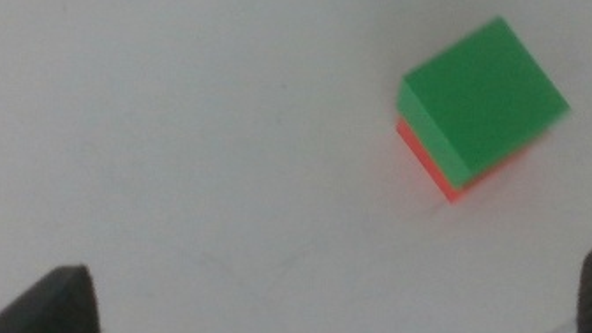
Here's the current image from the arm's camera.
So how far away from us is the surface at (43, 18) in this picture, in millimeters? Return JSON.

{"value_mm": 456}

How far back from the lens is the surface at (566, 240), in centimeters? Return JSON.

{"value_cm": 39.2}

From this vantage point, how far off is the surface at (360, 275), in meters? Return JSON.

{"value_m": 0.402}

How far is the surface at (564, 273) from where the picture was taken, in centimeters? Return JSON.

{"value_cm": 38.9}

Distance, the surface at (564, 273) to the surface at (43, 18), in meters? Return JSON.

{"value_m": 0.314}

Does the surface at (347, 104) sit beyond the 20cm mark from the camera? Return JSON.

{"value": true}

